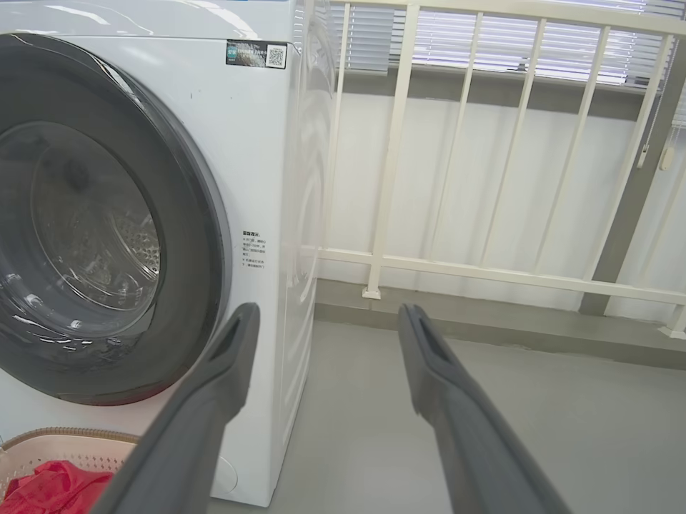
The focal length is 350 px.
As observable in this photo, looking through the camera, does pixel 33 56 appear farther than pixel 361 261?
No

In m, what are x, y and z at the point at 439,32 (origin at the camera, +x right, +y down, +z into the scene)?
(0.322, -0.753, 1.258)

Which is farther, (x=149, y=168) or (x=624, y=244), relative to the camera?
(x=624, y=244)

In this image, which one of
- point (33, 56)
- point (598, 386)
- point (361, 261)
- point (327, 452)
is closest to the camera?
point (33, 56)

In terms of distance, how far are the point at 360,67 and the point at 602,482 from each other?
4.440 ft

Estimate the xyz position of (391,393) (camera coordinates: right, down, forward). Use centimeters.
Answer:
(13.4, 37.7, 95.5)

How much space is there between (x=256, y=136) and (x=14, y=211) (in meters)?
0.42

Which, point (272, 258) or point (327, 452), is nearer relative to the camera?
point (272, 258)

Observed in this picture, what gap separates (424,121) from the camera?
131.2 centimetres

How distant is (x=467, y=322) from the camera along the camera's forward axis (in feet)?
4.20

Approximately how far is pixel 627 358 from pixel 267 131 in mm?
1448

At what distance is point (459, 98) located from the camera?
1284 mm

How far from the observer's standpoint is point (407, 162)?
4.424ft

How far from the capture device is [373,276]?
1.40 meters

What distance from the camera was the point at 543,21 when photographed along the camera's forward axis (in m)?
1.22

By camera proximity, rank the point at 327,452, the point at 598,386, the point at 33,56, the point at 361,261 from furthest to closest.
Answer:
the point at 361,261, the point at 598,386, the point at 327,452, the point at 33,56

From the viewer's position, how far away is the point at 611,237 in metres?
1.35

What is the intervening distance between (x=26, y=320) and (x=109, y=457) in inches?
10.19

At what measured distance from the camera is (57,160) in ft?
1.53

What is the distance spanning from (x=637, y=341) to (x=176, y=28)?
158.9 cm

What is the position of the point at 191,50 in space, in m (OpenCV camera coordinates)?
(-0.163, -0.223, 0.384)

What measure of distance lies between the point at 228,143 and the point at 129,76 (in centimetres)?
12.6

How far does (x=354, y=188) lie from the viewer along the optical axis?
1.38 m
